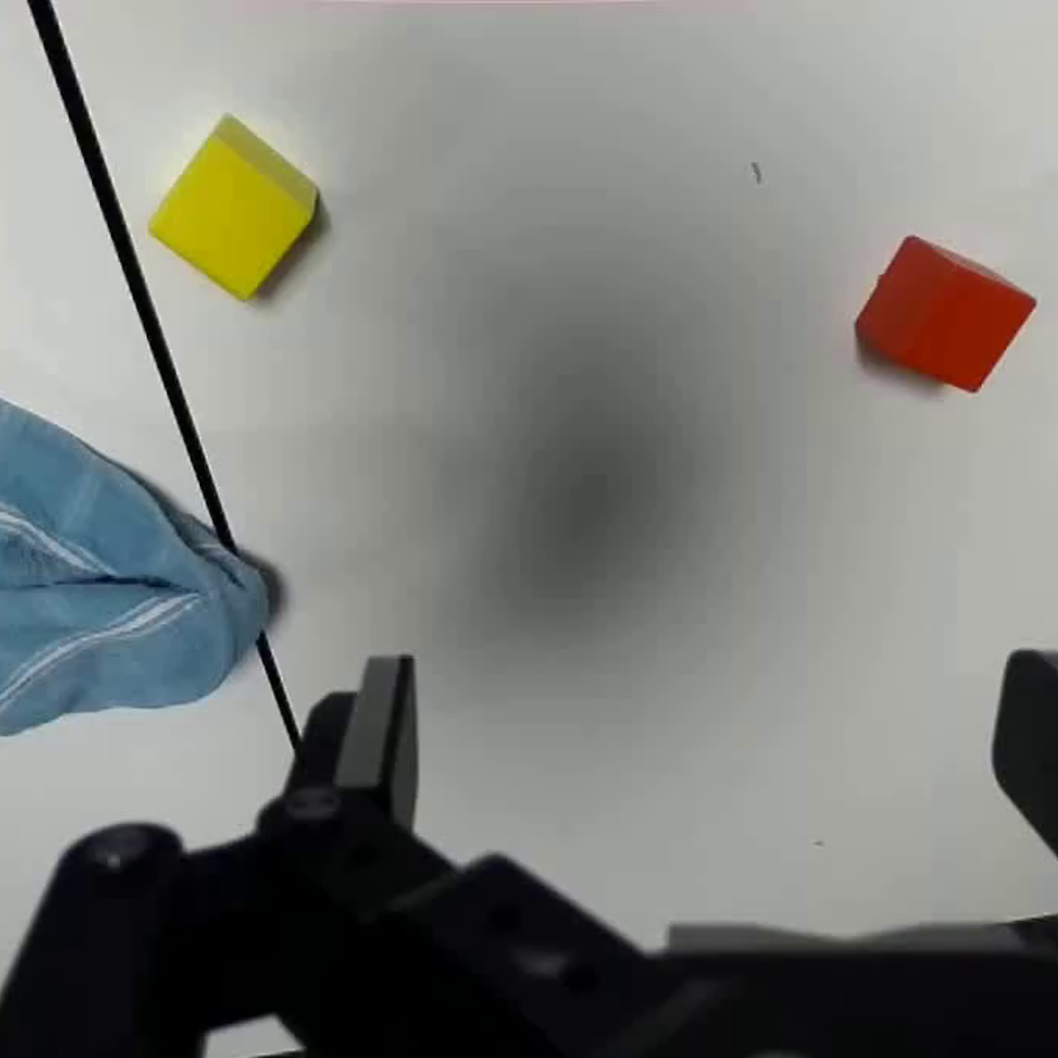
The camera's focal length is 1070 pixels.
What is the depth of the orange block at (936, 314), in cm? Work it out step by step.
Actual size ≈ 6.6 cm
Opposite edges: (879, 282), (1003, 351)
Size in the image = √((1003 − 879)² + (351 − 282)²) = 142 px
Distance = focal length × actual size ÷ size in the image = 1070 × 6.6 ÷ 142 = 49.7 cm
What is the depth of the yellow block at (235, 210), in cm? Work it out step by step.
Actual size ≈ 5.9 cm
Opposite edges: (195, 266), (277, 154)
Size in the image = √((277 − 195)² + (266 − 154)²) = 139 px
Distance = focal length × actual size ÷ size in the image = 1070 × 5.9 ÷ 139 = 45.4 cm
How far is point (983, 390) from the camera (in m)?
0.567
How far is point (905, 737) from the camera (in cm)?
69.8
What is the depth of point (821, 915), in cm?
79.3
